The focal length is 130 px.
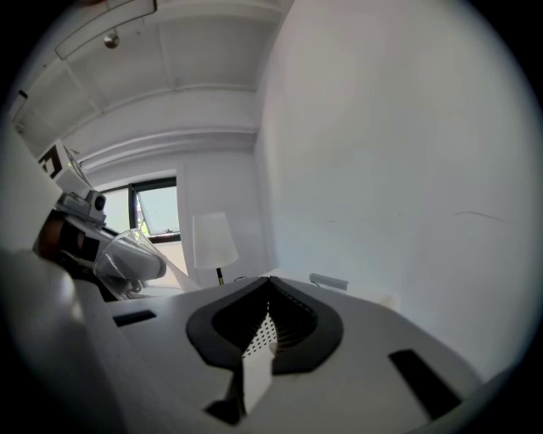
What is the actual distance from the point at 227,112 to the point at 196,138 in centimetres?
69.3

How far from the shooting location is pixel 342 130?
358mm

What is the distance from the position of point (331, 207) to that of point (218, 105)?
6.923 feet

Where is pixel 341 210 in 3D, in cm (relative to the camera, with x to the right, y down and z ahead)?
(25.2, -1.7, 43.0)

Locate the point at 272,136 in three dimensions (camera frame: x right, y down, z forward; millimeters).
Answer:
(8, -644, 943)

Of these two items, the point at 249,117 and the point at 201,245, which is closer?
the point at 201,245

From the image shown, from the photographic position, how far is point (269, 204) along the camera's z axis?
49.52 inches

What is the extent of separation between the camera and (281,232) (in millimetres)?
1037

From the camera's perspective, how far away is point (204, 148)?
143.9 centimetres

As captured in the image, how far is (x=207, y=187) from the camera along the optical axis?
1501 mm

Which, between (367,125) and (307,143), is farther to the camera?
(307,143)

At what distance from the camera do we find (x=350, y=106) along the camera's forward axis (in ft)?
0.970

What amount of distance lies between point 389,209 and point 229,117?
2.035 m

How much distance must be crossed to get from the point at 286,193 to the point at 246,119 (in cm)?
146.7

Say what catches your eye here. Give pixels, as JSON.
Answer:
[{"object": "cup", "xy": [127, 259]}]

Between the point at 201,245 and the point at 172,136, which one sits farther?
the point at 172,136

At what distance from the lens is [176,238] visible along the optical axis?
1.686 m

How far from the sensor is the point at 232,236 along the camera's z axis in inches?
62.02
